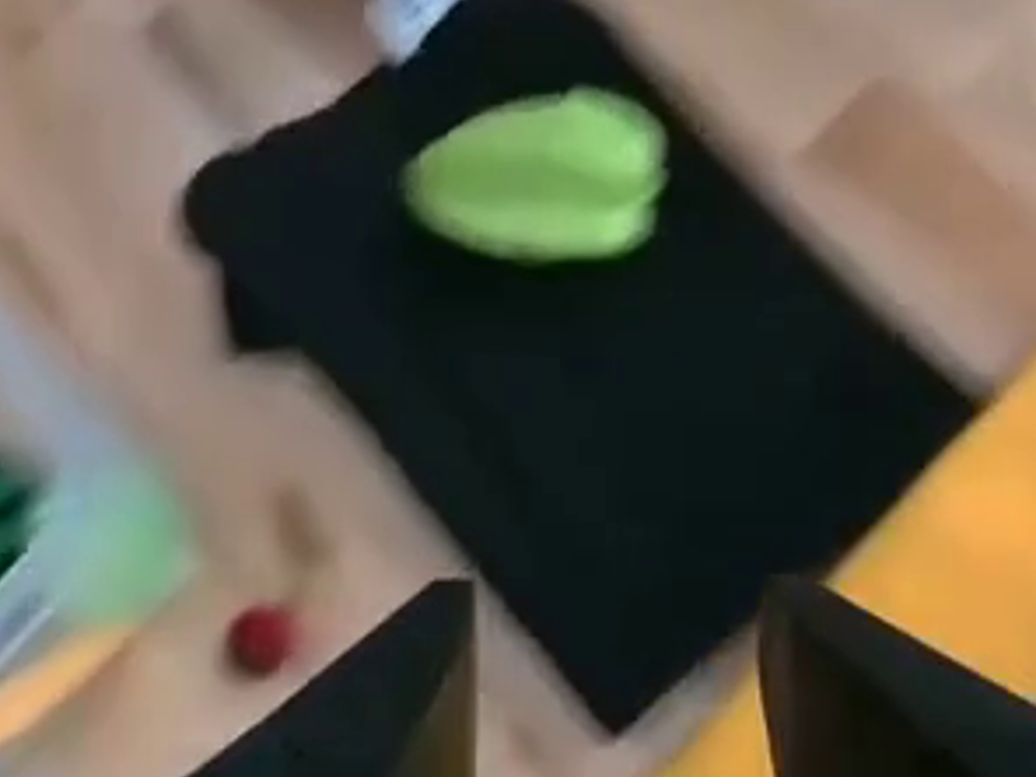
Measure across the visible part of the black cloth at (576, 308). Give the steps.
Real size ≈ 13.6 cm
Endpoints: (406, 472), (726, 164)
Size in the image = sqrt((726 - 406)^2 + (472 - 164)^2) = 444 px
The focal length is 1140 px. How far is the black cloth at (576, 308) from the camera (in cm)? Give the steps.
Distance = focal length * real size / size in the image = 1140 * 13.6 / 444 = 34.9 cm
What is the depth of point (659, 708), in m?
0.317
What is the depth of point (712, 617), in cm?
30.9
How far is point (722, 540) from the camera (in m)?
0.315
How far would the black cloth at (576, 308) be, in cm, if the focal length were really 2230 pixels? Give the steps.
Distance = focal length * real size / size in the image = 2230 * 13.6 / 444 = 68.3 cm
